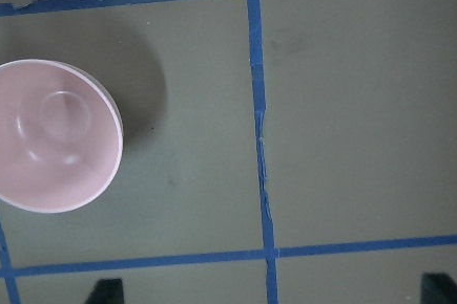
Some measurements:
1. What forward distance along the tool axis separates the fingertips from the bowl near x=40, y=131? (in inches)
10.1
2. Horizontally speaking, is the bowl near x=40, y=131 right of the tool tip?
No.
